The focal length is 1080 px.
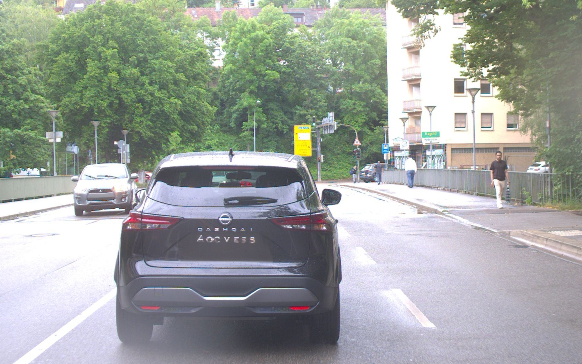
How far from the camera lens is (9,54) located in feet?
249

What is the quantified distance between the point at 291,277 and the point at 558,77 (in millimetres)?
24839

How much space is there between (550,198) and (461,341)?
2345 cm

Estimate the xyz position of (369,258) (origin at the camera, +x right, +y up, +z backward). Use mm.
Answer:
(1249, -1212, -17278)

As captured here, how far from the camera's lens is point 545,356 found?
860 centimetres

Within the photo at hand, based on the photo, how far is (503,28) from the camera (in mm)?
32324

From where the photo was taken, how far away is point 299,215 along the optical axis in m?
7.99

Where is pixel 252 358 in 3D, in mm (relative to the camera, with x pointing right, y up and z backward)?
(-293, -1321, -8147)

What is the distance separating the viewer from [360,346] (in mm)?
8992

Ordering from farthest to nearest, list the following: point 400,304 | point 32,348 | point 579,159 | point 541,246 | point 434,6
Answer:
point 434,6 > point 579,159 > point 541,246 > point 400,304 > point 32,348

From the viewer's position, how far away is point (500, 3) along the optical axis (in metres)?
31.4

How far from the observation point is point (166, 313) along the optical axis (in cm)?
793

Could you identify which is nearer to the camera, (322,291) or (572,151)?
(322,291)

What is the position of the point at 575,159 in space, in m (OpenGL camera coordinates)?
(8.24, 0.65, -31.33)

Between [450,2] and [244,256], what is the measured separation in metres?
26.2

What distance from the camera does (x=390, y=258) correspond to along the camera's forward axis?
17.3 metres

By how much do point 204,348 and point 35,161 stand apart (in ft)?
227

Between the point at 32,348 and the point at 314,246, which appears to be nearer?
the point at 314,246

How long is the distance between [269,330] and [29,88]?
235ft

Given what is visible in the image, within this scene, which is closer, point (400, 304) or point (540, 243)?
point (400, 304)

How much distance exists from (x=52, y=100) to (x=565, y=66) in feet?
174

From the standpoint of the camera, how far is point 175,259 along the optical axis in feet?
26.2

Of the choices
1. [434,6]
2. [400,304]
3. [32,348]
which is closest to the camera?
[32,348]
